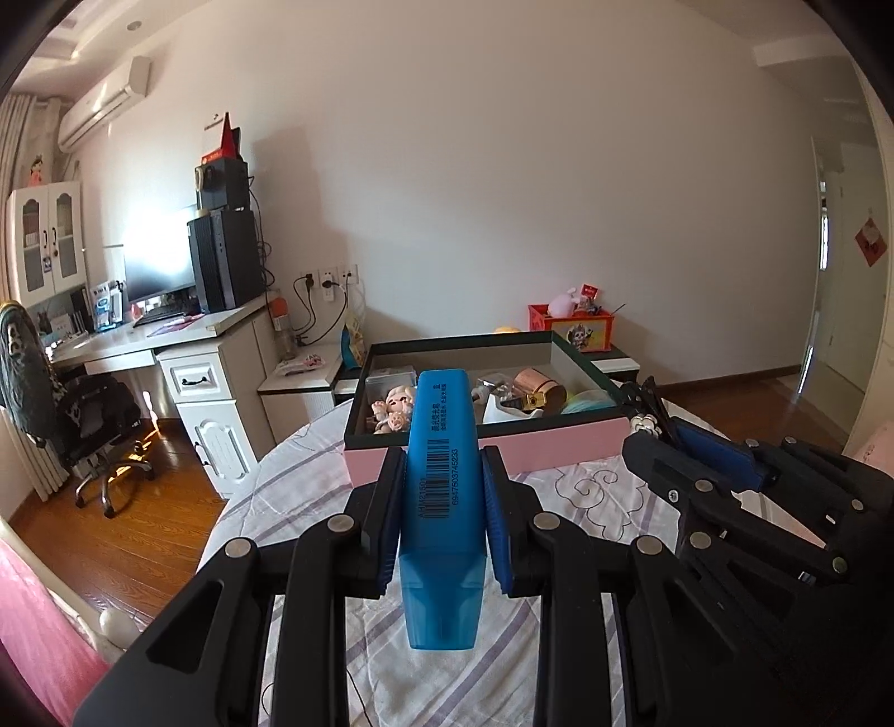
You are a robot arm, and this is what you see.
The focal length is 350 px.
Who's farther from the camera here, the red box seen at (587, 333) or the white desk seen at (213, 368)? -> The red box
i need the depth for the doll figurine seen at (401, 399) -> 335 mm
